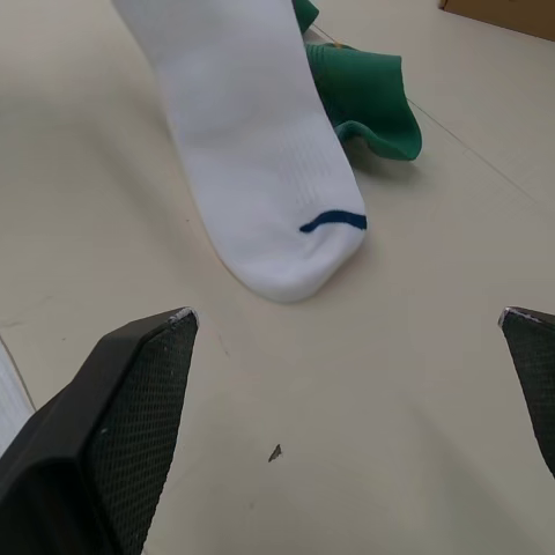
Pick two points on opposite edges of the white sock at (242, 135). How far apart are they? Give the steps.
True size ≈ 7.7 cm
Endpoints: (182, 160), (320, 104)
Size in pixels = sqrt((320 - 182)^2 + (160 - 104)^2) = 149 px
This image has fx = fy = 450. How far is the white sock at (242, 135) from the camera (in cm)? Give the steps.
Distance from the camera = focal length * true size / size in pixels = 450 * 7.7 / 149 = 23.3 cm
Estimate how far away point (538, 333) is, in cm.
8.8
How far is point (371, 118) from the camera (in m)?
0.270
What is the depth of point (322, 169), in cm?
22.0
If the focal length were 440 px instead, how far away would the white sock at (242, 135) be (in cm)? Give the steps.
Distance from the camera = focal length * true size / size in pixels = 440 * 7.7 / 149 = 22.7 cm
